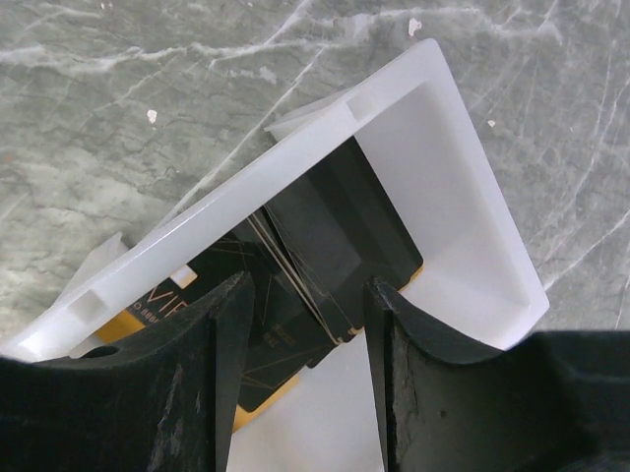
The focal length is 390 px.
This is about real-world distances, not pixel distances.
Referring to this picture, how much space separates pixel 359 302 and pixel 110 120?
136 mm

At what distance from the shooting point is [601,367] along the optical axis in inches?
1.26

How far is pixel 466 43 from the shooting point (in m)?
0.220

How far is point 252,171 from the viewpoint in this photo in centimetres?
10.4

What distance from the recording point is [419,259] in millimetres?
206

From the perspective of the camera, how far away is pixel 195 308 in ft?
0.351

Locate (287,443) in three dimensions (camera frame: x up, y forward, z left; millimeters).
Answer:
(-106, 194, 17)

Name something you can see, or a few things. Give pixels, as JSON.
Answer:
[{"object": "white tray", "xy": [464, 226]}]

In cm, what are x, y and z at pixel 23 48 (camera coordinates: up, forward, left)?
(6.8, 14.0, 11.0)

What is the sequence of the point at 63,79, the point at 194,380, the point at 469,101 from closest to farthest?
the point at 194,380
the point at 63,79
the point at 469,101

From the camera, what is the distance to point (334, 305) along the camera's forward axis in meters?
0.187

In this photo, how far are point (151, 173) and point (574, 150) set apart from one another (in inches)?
10.84

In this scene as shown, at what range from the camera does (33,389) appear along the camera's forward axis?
0.042 metres

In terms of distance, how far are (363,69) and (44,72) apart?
0.452 feet

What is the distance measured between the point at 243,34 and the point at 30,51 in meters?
0.081

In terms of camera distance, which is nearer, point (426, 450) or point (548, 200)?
point (426, 450)

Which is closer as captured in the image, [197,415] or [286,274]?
[197,415]

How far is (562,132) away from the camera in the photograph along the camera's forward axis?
26.4 centimetres
